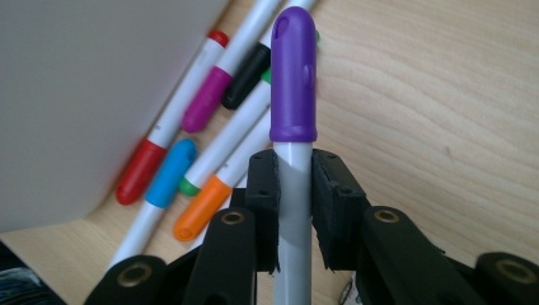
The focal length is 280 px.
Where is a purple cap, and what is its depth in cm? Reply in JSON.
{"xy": [293, 76], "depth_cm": 9.5}
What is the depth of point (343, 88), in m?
0.180
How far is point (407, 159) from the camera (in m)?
0.167
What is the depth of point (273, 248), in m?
0.077
